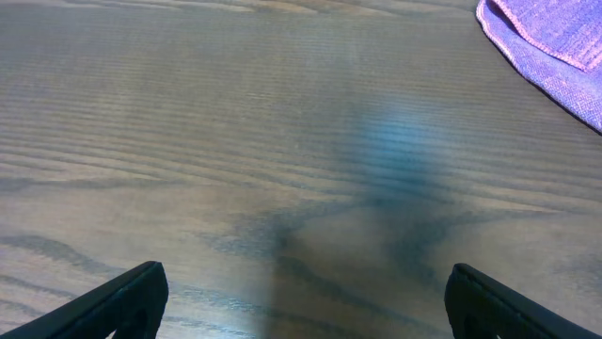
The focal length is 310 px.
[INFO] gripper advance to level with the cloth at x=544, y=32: 8 inches
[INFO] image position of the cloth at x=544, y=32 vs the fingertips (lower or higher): higher
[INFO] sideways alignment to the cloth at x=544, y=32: 8 inches right
